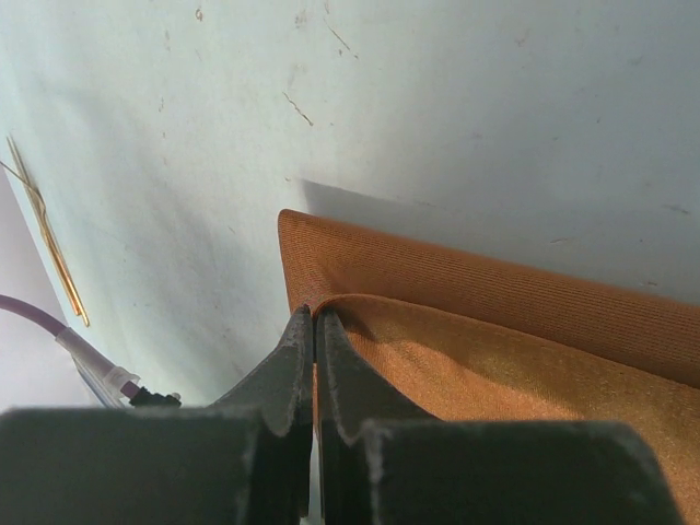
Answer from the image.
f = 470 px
**Question:** Report the depth value at the surface at x=464, y=82. Reply in plain English.
**Answer:** Maybe 0.109 metres.

**Question:** Report the depth value at the utensils located at x=48, y=235. Reply in plain English.
**Answer:** 0.507 metres.

**Question:** How far away does the surface at x=539, y=222 sit from the point where this was shot? Reply in plain English.
**Answer:** Looks like 0.110 metres.

**Question:** Judging by depth only, is the surface at x=88, y=388 nearer to the viewer than the surface at x=310, y=124?
**Answer:** no

**Question:** Given the surface at x=575, y=43 and the surface at x=59, y=124, return the one farther from the camera. Reply in plain English.
**Answer:** It would be the surface at x=59, y=124.

**Question:** Estimate the true distance between the utensils located at x=48, y=235 and the surface at x=59, y=124. Reply in plain English.
**Answer:** Approximately 0.230 metres.

